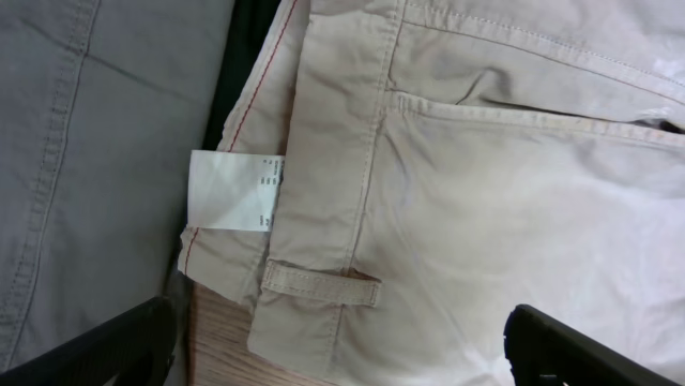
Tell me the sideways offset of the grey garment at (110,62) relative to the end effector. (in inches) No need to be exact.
Approximately 5 in to the left.
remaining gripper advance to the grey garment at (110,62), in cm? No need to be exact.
Close to 12 cm.
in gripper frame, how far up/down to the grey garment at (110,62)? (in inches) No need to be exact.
It's 2 in up.
